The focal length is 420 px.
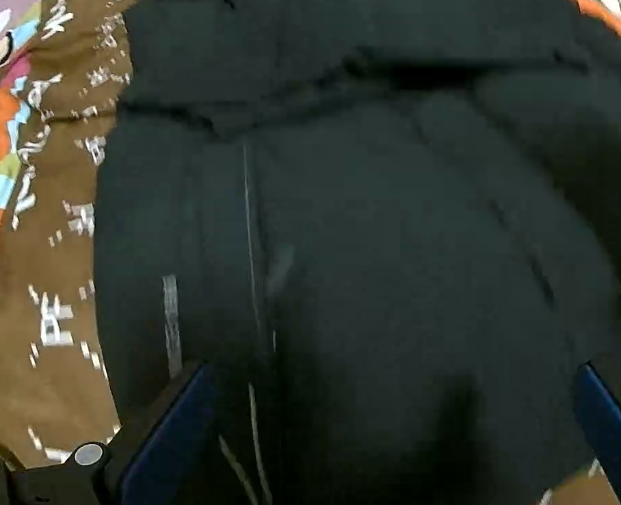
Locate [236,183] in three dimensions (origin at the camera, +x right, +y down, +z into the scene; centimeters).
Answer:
(-3.6, -3.3, 19.8)

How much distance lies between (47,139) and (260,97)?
0.30 m

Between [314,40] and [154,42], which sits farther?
[154,42]

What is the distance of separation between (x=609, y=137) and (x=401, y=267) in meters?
0.19

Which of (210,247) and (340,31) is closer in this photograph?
(210,247)

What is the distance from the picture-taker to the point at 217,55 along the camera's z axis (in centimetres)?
33.2

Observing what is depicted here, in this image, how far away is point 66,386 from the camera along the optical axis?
201 millimetres

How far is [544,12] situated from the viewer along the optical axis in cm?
32.4

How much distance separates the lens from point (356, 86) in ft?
0.96

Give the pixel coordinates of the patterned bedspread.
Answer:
(48, 317)

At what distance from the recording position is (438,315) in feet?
0.54

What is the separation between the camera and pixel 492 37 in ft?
0.97

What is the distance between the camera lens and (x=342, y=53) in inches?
11.63

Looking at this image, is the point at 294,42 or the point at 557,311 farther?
the point at 294,42

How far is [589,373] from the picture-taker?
8.3 cm

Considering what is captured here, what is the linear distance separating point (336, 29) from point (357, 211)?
0.680ft

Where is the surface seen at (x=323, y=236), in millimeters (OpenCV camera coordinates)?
(5, -7, 182)

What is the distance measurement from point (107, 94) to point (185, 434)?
1.387 ft
